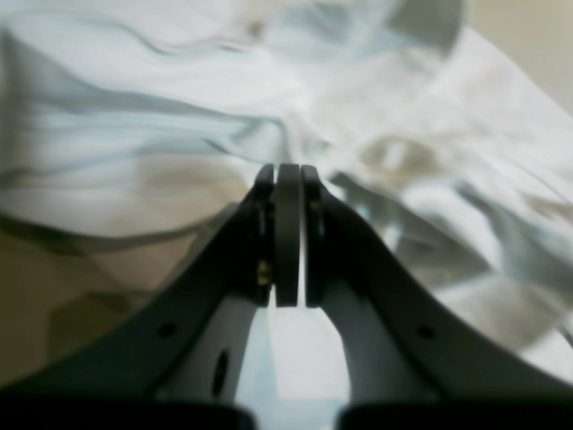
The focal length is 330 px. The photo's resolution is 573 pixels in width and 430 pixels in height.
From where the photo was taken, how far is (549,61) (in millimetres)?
224

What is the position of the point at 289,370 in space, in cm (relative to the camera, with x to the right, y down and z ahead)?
(0.1, 7.8, 16.4)

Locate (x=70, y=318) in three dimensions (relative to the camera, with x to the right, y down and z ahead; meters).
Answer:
(-0.093, 0.044, 0.142)

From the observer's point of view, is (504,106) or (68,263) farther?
(504,106)

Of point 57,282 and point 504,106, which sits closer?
point 57,282

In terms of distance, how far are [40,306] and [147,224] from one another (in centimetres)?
5.7

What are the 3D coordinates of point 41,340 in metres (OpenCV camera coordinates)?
(-0.109, 0.056, 0.147)

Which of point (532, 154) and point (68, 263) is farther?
point (532, 154)

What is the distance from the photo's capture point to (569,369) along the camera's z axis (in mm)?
187

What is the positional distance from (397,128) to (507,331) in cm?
12.7

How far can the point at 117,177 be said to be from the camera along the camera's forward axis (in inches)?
5.96

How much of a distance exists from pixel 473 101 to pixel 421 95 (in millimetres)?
38

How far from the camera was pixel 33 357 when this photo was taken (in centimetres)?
14.8

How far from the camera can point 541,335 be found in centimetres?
17.5

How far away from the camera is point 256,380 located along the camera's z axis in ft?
0.528

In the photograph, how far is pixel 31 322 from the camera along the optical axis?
148mm

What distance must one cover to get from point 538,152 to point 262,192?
8.11 inches

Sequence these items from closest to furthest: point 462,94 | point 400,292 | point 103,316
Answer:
point 400,292 < point 103,316 < point 462,94

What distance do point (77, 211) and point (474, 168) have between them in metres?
0.212

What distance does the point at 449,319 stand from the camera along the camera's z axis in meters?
0.060

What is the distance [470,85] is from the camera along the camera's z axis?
0.683 ft

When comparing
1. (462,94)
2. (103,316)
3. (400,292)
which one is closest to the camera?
(400,292)

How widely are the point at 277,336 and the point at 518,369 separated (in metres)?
0.129
